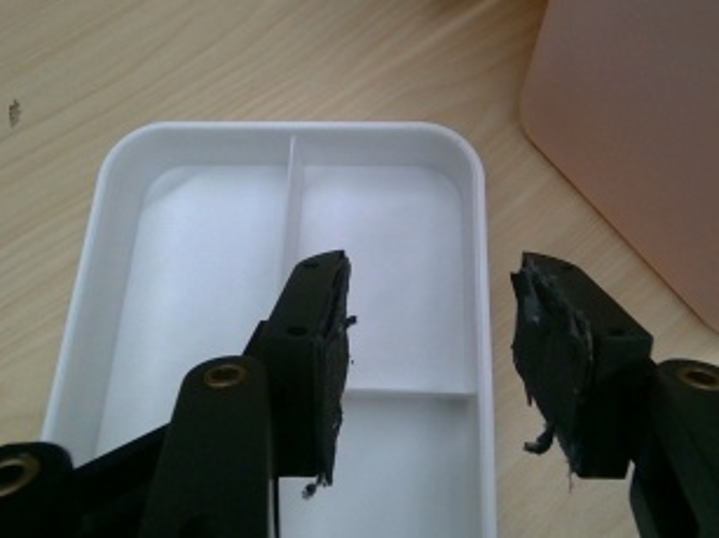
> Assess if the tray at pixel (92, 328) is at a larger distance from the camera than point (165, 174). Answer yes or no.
no
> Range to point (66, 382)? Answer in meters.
0.193 meters
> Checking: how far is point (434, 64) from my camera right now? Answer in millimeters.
250 millimeters
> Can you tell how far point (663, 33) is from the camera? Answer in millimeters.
133 millimeters
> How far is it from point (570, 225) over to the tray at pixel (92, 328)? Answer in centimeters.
20.2 centimeters
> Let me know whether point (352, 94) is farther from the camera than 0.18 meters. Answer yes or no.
yes
